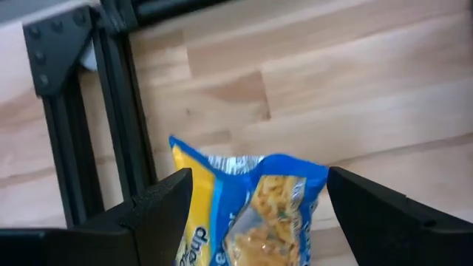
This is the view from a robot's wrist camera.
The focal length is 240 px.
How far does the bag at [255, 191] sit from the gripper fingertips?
1.9 cm.

